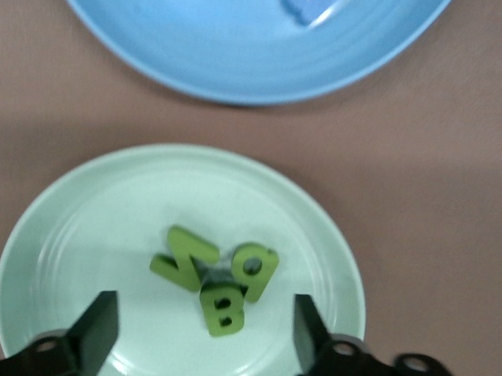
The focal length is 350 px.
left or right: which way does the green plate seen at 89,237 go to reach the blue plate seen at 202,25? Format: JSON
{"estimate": "right"}
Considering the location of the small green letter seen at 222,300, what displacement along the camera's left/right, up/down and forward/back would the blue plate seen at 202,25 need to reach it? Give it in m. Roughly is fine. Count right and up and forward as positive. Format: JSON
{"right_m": 0.01, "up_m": -0.14, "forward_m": 0.03}
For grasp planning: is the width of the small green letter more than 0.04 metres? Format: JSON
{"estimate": false}
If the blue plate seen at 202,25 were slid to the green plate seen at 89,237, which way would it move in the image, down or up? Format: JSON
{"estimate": "down"}
